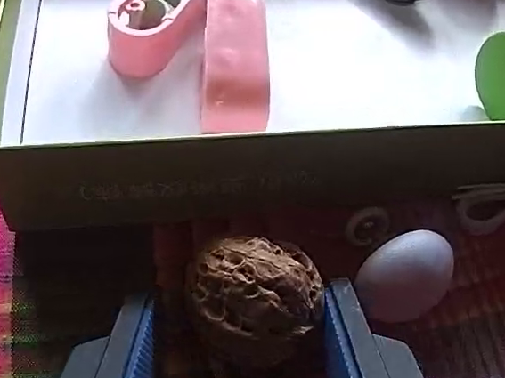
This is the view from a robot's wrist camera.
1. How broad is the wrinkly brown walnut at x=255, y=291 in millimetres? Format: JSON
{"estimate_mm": 28}
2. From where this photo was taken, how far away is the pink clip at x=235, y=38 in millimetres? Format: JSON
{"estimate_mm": 150}
